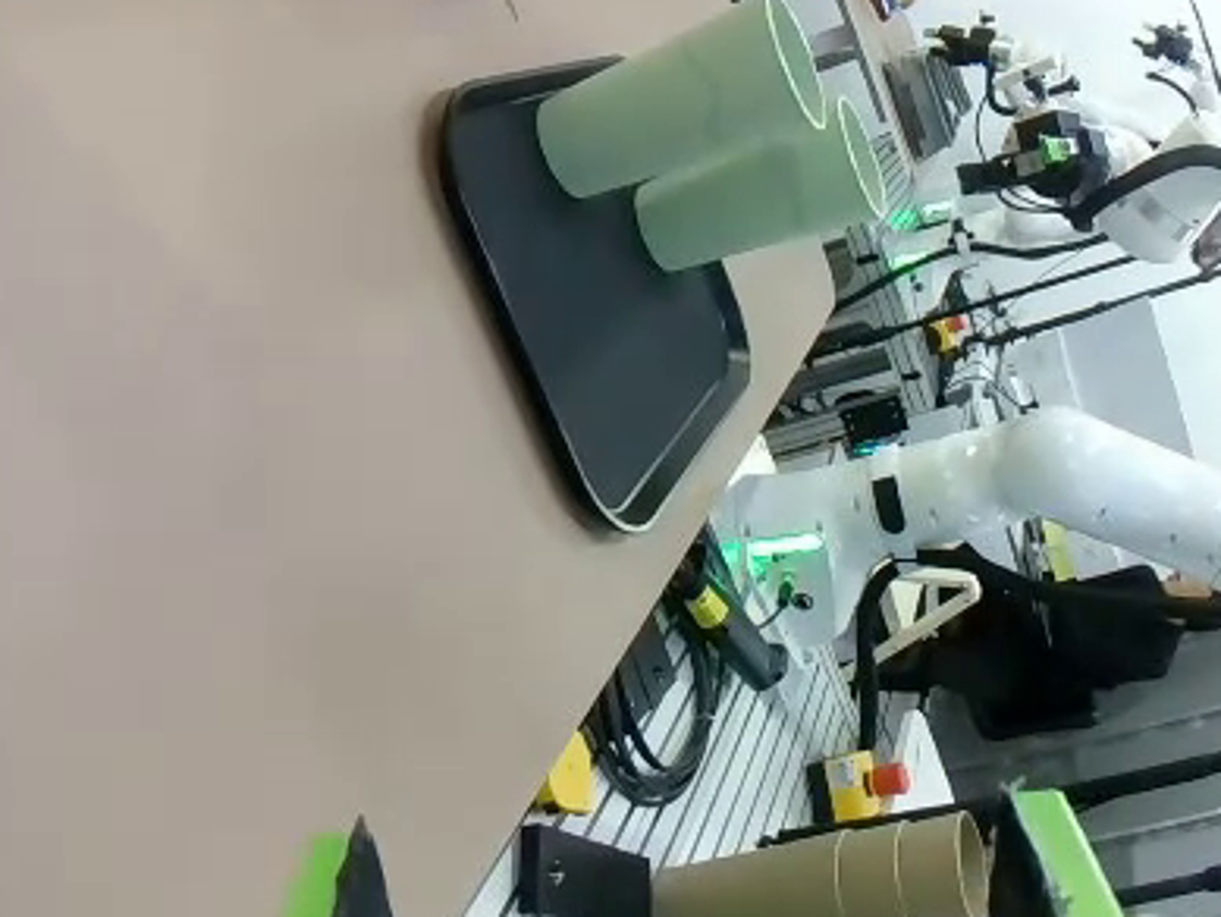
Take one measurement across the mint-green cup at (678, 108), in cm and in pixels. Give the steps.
Real span ≈ 7.1 cm
Edges: (659, 45), (695, 162)
Span in pixels = sqrt((695 - 659)^2 + (162 - 45)^2) = 122 px
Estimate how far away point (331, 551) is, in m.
0.41
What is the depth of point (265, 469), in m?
0.39
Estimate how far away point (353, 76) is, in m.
0.49
